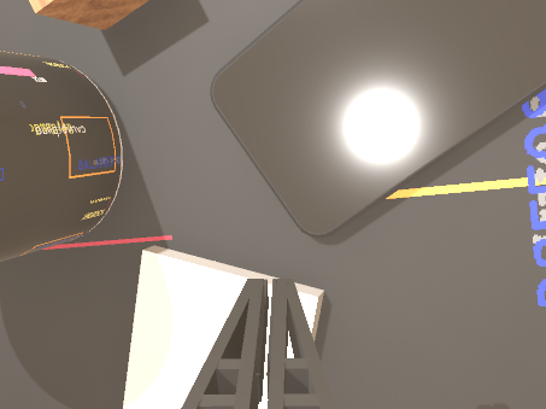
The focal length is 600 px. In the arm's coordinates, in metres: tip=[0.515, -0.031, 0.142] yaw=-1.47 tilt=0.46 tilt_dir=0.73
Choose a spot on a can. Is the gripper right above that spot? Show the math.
Can: at (1, 157)
Spot straight below the gripper: (363, 214)
Gap right in the picture ≈ -0.093 m
Gap up in the picture ≈ 0.021 m
Picture right, in the arm's axes = (cos(yaw), sin(yaw)) = (cos(-1.47), sin(-1.47)) = (0.101, -0.995)
Picture up, in the arm's axes = (-sin(yaw), cos(yaw)) = (0.995, 0.101)
Move = gap right × picture right + gap up × picture up = -0.093 × (0.101, -0.995) + 0.021 × (0.995, 0.101) = (0.012, 0.095) m
New position = tip + move = (0.515, -0.031) + (0.012, 0.095) = (0.527, 0.064) m
Distance to move = √(0.012² + 0.095²) = 0.096 m
Lined up (within 0.02 m)? 0.096 ≥ 0.02, so no
